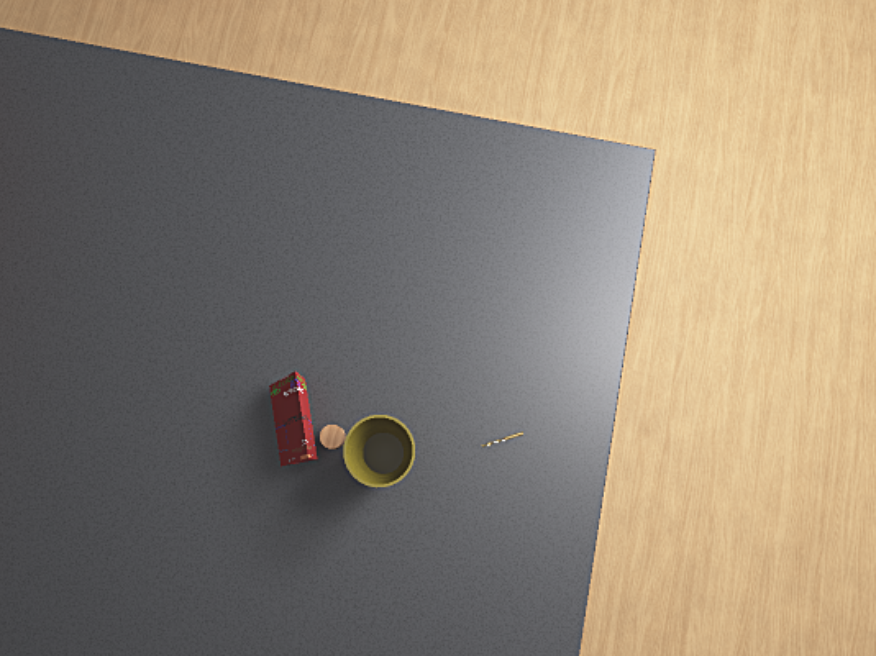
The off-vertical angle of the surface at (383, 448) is 90 degrees.
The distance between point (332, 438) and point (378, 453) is 6.1 cm.
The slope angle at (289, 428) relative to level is 58 degrees.
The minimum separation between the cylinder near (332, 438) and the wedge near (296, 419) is 1.0 cm.
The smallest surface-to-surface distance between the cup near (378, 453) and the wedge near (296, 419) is 4.5 cm.
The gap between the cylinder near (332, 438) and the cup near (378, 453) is 1.9 cm.
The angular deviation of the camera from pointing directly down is 12 degrees.
